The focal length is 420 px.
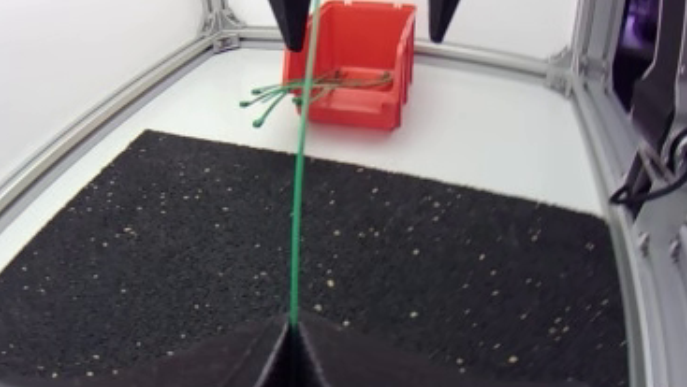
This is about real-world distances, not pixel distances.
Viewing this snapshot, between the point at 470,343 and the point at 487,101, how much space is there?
42.8 centimetres

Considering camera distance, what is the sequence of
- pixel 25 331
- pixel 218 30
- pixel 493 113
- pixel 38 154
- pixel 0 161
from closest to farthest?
pixel 25 331
pixel 0 161
pixel 38 154
pixel 493 113
pixel 218 30

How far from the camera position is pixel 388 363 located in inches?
2.43

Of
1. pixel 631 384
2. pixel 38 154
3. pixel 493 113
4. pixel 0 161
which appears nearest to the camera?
pixel 631 384

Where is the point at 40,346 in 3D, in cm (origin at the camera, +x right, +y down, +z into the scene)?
(-25.3, 13.0, 27.4)

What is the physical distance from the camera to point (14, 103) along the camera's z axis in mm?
434

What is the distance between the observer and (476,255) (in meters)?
0.36

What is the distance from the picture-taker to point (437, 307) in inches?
12.63

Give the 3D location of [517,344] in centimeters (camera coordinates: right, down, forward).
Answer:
(13.5, 11.2, 29.0)

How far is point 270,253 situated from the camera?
1.203 ft

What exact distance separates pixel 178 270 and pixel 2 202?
11.21 inches

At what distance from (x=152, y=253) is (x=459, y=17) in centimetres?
63.0

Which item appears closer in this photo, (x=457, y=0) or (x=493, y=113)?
(x=457, y=0)

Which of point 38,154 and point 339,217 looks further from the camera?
point 38,154

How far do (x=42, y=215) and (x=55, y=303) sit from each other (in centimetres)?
17.2

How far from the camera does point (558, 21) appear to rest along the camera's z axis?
2.081 feet

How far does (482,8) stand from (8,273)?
2.612 feet

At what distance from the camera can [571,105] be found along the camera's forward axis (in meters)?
0.62

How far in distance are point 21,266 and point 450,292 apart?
419mm

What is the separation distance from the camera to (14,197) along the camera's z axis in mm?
420

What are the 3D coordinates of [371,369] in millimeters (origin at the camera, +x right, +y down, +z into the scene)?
(5, 26, 60)

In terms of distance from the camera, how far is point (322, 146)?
0.52m

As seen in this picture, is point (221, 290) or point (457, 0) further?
point (221, 290)
